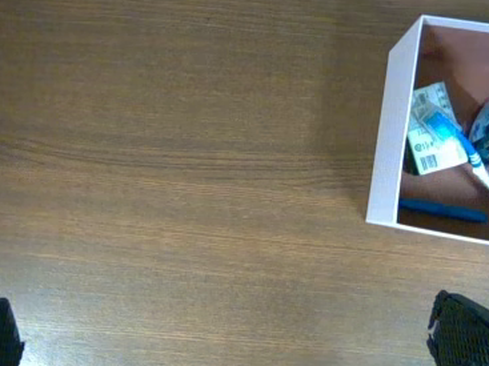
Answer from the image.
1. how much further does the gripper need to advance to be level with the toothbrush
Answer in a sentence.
The forward offset of the toothbrush from the gripper's fingertips along the gripper's axis is 33.0 centimetres.
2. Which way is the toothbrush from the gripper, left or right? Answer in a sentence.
To center on the toothbrush, the arm must translate right.
